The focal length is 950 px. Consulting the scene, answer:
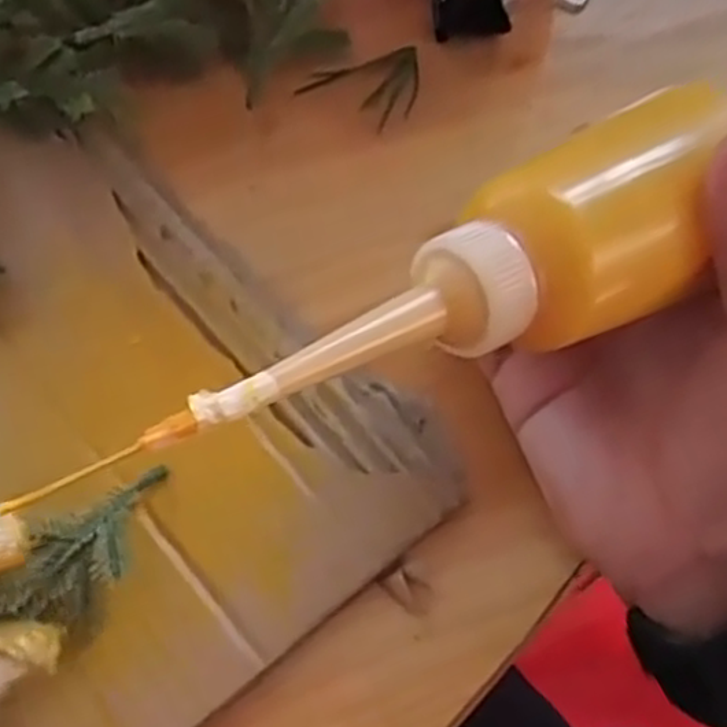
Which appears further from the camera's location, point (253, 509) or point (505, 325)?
point (253, 509)

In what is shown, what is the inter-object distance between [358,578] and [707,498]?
0.10 m

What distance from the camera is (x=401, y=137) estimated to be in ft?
1.16

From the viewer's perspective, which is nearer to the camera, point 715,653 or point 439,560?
point 715,653

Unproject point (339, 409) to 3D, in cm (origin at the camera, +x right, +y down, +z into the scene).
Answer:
(-0.8, 1.5, 30.5)

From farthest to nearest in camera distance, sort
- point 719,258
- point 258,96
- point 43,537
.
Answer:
point 258,96 → point 43,537 → point 719,258

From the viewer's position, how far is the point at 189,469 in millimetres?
294

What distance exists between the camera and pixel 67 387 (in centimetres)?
31.3

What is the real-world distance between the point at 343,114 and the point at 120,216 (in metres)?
0.09

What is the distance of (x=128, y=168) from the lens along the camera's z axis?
347mm

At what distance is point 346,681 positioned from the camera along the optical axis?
27.1cm

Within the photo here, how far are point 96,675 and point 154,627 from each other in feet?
0.07

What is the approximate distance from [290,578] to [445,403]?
77 millimetres

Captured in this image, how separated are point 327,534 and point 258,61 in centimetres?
18.1

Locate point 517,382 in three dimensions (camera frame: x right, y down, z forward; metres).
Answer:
(0.047, 0.006, 0.291)

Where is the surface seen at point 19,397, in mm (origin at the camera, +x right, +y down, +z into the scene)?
(-114, 11, 311)

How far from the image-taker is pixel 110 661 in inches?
10.54

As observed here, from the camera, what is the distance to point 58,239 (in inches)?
13.13

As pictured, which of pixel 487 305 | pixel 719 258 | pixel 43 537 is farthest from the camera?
pixel 43 537

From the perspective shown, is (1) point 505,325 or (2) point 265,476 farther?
(2) point 265,476

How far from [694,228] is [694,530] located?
80 mm

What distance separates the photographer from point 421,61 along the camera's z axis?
14.67 inches

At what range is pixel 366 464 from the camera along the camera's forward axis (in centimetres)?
29.8
